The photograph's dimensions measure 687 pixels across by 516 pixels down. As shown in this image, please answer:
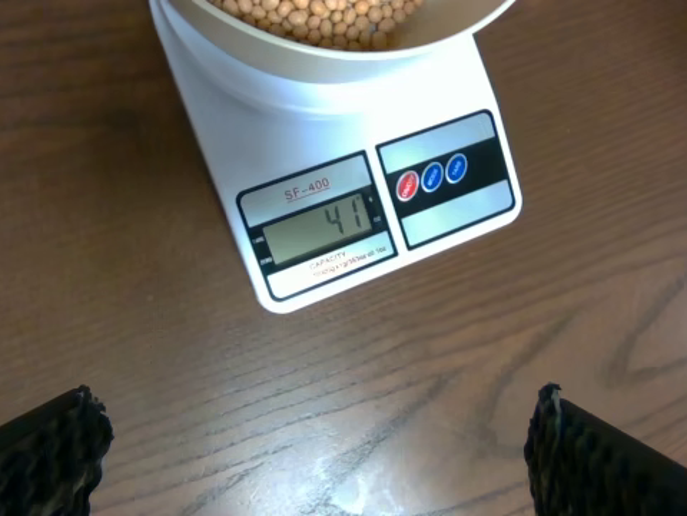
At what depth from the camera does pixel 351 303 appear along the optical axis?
0.246 metres

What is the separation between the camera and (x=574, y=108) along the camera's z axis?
28.5cm

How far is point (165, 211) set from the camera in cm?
22.5

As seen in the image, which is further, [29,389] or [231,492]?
[231,492]

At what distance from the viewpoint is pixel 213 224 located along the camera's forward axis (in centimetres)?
23.0

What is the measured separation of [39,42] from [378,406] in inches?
9.73

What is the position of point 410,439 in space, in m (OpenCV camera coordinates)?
(0.035, 0.097, 0.251)

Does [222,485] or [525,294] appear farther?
[525,294]

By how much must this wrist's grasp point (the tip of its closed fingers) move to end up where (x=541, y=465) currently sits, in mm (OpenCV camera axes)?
(47, 10, 4)

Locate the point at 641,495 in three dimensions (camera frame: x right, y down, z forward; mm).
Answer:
(44, 35, 70)

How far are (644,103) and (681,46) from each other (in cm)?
5.0

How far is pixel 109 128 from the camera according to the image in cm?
22.0

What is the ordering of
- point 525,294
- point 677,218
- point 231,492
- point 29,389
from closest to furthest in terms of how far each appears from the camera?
1. point 29,389
2. point 231,492
3. point 525,294
4. point 677,218

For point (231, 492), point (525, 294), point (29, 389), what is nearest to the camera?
point (29, 389)

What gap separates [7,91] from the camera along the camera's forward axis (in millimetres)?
210

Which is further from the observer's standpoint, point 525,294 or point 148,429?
point 525,294

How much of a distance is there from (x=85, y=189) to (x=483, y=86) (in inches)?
8.14

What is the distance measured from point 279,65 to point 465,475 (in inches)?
8.97

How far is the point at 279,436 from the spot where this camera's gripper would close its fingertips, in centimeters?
15.3

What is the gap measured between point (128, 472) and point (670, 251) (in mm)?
335

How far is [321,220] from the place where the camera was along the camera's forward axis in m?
0.225

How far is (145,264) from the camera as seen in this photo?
22.2 centimetres

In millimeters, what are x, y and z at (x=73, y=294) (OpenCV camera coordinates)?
(-128, 17, 213)

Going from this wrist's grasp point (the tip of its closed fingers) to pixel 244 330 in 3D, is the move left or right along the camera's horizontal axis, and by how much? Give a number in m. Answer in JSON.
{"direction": "left", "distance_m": 0.045}

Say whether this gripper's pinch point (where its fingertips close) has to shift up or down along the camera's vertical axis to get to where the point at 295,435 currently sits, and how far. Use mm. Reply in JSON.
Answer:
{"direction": "down", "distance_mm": 56}

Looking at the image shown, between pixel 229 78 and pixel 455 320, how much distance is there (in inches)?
6.66

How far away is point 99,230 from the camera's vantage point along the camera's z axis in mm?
217
